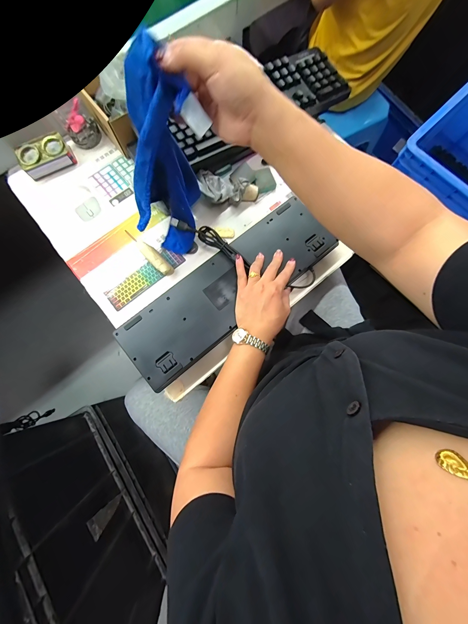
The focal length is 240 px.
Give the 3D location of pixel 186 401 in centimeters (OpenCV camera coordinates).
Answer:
(-11.4, 21.6, 57.0)

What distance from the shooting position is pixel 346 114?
842 mm

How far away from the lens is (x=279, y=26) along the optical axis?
129.0cm

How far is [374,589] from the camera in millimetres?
107

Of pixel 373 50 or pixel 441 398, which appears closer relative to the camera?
pixel 441 398

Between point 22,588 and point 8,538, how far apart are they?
0.233 ft

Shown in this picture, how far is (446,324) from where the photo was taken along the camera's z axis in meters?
0.242

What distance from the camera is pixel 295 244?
0.455m

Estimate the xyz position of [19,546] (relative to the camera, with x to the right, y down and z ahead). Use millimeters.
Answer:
(-342, 374, 376)

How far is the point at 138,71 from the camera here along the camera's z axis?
9.75 inches

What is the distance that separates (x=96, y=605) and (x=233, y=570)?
0.550 meters

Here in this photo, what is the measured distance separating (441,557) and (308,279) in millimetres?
411

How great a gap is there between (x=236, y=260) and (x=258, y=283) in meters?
0.063

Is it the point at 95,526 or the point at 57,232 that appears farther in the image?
the point at 95,526

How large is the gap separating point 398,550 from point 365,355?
5.40 inches

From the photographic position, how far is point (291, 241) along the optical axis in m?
0.455

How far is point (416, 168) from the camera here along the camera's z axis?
0.516 meters

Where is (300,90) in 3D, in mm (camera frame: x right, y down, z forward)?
(134, -448, 476)

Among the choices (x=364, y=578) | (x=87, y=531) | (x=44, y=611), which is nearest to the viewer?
(x=364, y=578)

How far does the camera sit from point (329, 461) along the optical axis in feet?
0.519

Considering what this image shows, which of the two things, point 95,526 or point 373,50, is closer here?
point 95,526

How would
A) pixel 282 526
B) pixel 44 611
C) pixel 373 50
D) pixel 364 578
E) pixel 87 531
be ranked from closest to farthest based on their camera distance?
pixel 364 578 < pixel 282 526 < pixel 44 611 < pixel 87 531 < pixel 373 50

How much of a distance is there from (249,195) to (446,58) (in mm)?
732
